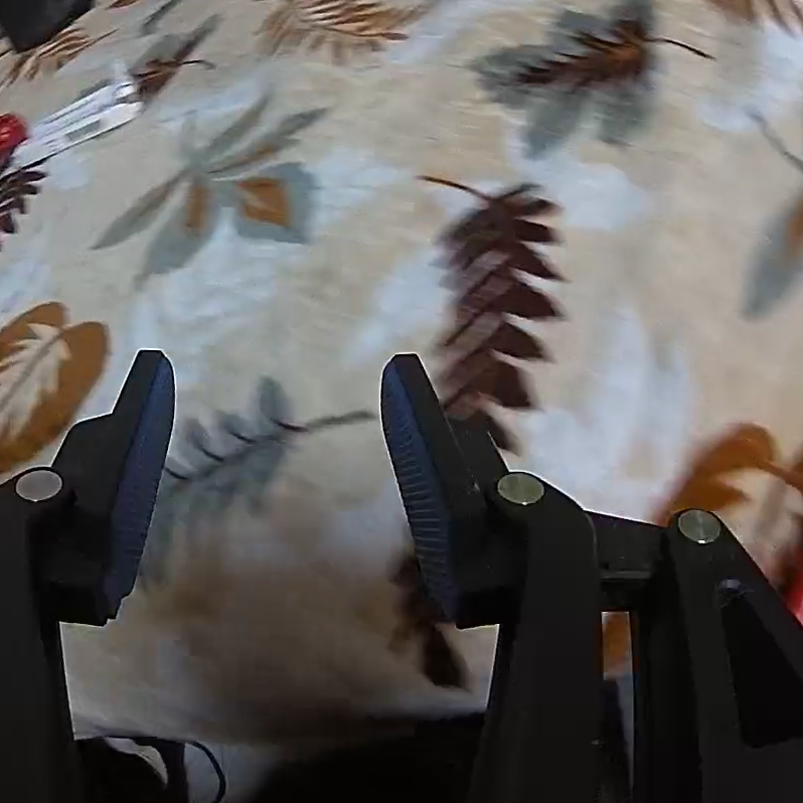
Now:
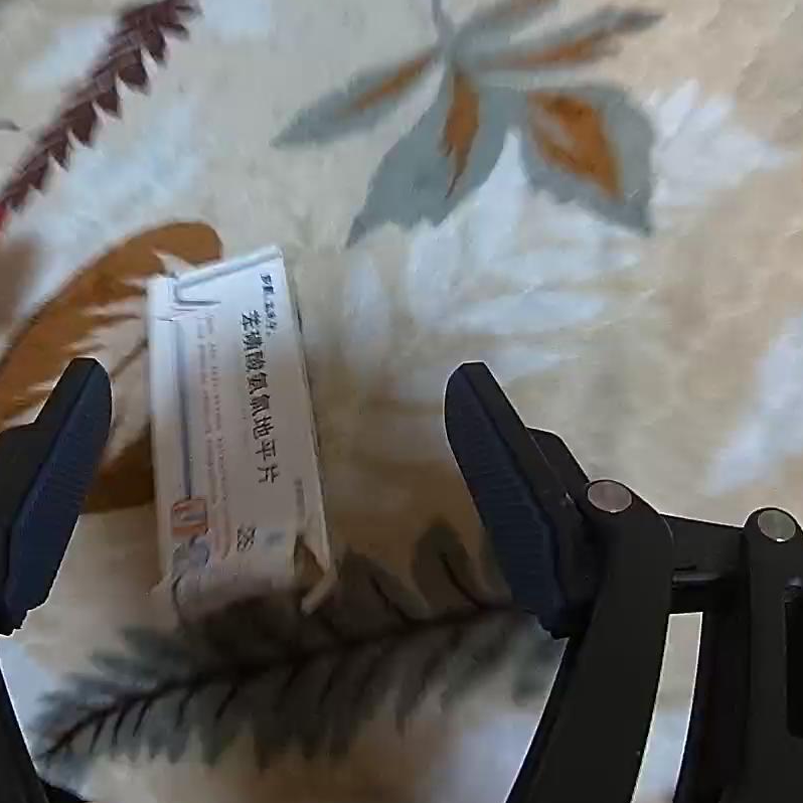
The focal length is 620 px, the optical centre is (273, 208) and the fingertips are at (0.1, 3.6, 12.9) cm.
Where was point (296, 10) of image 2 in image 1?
[104, 162]
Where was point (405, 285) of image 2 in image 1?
[164, 303]
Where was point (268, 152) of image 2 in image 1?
[89, 253]
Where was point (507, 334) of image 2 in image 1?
[219, 314]
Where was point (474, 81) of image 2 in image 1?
[205, 183]
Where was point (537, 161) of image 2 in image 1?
[241, 220]
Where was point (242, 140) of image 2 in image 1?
[74, 249]
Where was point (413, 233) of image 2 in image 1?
[168, 276]
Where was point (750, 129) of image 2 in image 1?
[383, 162]
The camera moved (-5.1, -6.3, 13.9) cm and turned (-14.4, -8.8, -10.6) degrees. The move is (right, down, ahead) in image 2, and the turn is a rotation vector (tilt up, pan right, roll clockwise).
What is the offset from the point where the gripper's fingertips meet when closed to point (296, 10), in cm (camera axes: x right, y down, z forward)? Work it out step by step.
In image 1: (104, 162)
Lens distortion: too large to triangulate
Depth ≈ 30.3 cm
Right of the camera ≈ 1.1 cm
Down from the camera ≈ -10.0 cm
Offset = (right, down, depth) − fingertips = (1.1, -10.0, 30.3) − (0.1, 3.6, 12.9) = (1.0, -13.6, 17.4) cm
Would closing now pinch that exact spot? no
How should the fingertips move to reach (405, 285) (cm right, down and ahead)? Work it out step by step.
In image 1: (164, 303)
Lens distortion: small
Corrected for the turn = (164, 303) rotated by (14.4, 8.8, 10.6) degrees = (260, 134)
Shift in y = 134 − 285 = -151 px
Pixels from centre = 134 − 208 = -74 px
Depth = (focal length × move down − pixels from centre × move ahead) / shift = (620 × (-6.3) − (-74) × 13.9) / (-151) = (-3906 − (-1028.6)) / (-151) = -2877.4 / (-151) = 19.1 cm
Right of the camera = (x − centre x) × depth / focal length = (405 − 273) × 19.1 / 620 = 4.1 cm
Down from the camera = (y − centre y) × depth / focal length = (285 − 208) × 19.1 / 620 = 2.4 cm
Offset = (right, down, depth) − fingertips = (4.1, 2.4, 19.1) − (0.1, 3.6, 12.9) = (4.0, -1.2, 6.2) cm
Would closing now pinch that exact spot? no
